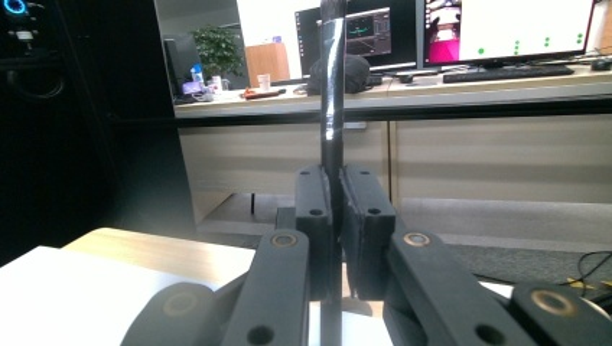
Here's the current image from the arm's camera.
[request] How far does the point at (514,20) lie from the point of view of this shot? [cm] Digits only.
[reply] 128.5
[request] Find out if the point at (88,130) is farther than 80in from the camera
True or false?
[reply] false
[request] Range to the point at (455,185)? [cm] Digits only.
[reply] 135.5
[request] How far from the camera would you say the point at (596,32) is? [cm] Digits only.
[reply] 123.3
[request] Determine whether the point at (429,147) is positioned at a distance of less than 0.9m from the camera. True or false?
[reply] false
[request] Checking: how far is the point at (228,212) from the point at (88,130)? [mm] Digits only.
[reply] 937
